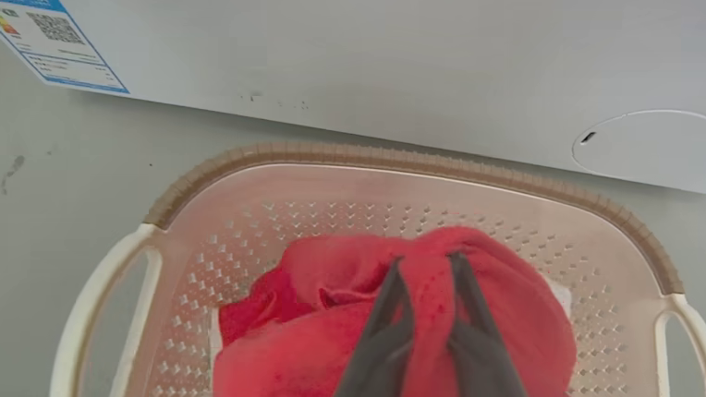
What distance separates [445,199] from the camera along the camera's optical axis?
0.951 feet

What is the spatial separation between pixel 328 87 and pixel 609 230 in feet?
0.751

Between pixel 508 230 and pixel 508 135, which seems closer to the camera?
pixel 508 230

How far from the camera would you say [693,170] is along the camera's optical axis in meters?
0.366

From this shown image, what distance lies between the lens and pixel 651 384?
241 millimetres

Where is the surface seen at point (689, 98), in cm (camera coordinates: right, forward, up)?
(23.2, 28.5, 7.2)

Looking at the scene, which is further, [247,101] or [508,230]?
[247,101]

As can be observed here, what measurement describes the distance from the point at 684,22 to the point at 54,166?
49.1 cm

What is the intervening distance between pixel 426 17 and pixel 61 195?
13.48 inches

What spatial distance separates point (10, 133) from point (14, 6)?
0.146 m

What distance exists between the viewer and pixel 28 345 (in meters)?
0.381

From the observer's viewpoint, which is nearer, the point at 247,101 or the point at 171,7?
the point at 171,7

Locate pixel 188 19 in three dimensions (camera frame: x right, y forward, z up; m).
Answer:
(-0.104, 0.328, 0.115)

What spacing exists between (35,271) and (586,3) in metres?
0.445

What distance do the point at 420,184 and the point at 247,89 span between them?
0.597ft

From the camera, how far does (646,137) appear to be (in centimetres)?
33.7

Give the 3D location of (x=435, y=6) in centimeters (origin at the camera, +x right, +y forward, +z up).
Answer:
(4.8, 26.8, 11.0)

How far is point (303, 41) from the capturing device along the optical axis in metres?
0.323

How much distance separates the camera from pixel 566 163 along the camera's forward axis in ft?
1.313

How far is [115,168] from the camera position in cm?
43.8

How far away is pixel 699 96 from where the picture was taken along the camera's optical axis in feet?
0.923
